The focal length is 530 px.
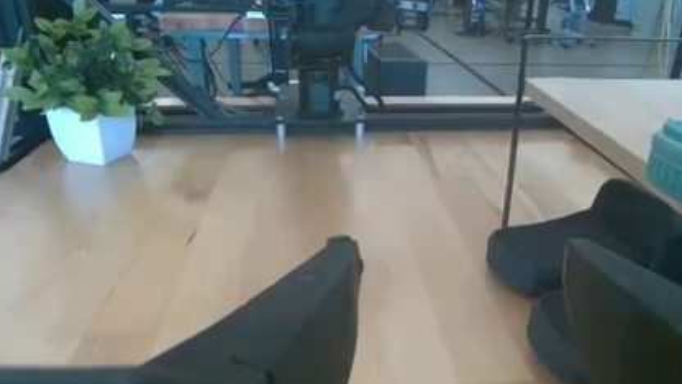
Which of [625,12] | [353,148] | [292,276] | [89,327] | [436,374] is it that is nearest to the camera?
[292,276]

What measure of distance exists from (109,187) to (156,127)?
0.567 feet

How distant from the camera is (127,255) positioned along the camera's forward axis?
17.98 inches

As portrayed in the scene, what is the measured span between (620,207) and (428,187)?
0.200 meters

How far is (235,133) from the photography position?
0.740 m

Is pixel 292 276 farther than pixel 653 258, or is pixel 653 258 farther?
pixel 653 258

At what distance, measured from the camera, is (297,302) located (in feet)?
0.264

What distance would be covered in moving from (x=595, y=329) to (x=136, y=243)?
443 millimetres

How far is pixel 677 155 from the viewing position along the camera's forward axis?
0.193m

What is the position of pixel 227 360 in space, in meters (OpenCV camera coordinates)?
(-0.013, 0.020, 0.064)

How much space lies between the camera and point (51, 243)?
0.475 metres

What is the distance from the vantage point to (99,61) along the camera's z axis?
60.4 centimetres

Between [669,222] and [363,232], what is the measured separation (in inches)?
10.00

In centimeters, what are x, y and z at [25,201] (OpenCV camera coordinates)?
(-30.3, 0.9, 55.3)

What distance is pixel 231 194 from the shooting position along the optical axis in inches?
22.24

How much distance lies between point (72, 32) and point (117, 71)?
6.8cm

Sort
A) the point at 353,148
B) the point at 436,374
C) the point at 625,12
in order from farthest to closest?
the point at 625,12 > the point at 353,148 > the point at 436,374

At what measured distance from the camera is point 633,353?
74mm

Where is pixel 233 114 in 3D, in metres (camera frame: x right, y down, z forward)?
(-0.144, -0.107, 0.752)

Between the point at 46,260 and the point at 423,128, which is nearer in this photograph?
the point at 46,260

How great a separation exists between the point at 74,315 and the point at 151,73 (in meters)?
0.339

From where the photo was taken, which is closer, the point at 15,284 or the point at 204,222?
the point at 15,284

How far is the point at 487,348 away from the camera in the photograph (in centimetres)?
34.1
